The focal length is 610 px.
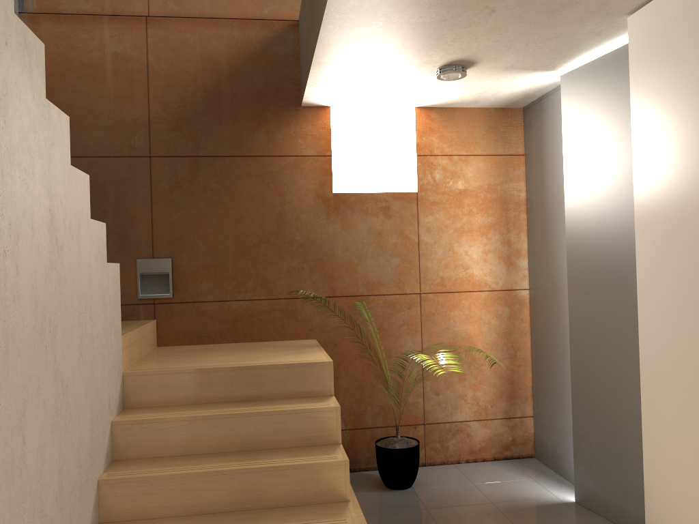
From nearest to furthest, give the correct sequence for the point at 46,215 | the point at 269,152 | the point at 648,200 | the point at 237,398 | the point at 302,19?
the point at 46,215, the point at 648,200, the point at 237,398, the point at 302,19, the point at 269,152

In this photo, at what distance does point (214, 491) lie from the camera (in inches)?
101

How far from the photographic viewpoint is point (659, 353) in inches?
103

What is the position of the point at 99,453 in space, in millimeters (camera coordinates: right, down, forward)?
(-1047, 802, 2534)

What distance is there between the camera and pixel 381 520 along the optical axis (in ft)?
11.0

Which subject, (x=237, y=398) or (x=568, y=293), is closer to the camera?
(x=237, y=398)

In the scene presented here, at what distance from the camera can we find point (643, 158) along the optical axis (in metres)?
2.68

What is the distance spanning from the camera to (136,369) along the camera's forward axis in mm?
3074

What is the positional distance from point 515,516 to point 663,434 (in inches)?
43.2

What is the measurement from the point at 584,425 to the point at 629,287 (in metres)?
0.88

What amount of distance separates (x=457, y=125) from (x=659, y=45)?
183 centimetres

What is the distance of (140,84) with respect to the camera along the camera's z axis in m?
4.00

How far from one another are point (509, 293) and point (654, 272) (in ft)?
5.69

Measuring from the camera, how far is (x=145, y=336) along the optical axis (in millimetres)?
3597

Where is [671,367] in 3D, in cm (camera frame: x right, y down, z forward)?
(135, 44, 254)

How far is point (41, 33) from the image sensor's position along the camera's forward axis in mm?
3909

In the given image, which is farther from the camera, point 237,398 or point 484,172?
point 484,172

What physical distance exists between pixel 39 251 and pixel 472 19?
2.06m

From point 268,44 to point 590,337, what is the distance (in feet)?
9.15

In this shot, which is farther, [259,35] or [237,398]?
[259,35]

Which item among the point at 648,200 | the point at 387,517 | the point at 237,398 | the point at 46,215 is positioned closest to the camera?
the point at 46,215

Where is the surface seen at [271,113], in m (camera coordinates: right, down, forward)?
(-0.53, -1.01, 4.12)

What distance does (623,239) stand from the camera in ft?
10.2
